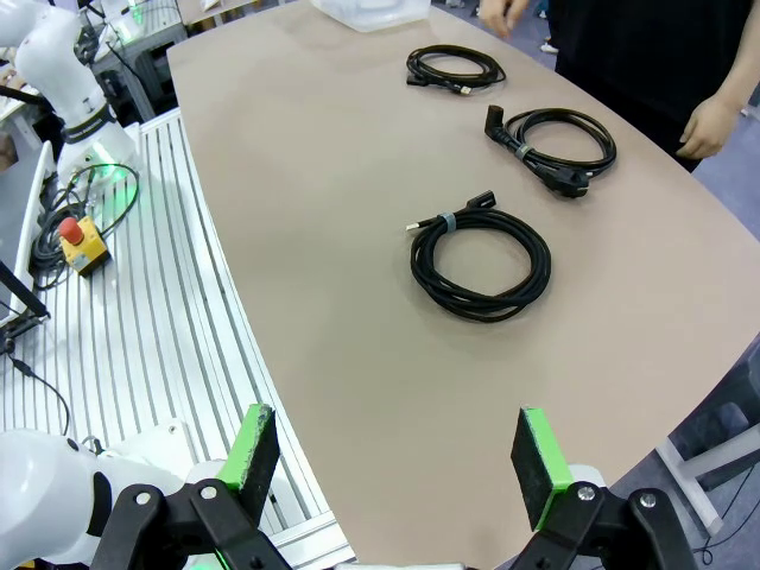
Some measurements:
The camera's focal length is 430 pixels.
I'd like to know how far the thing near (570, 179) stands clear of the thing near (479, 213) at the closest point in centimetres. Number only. 6.2
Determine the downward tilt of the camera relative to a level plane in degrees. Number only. 55
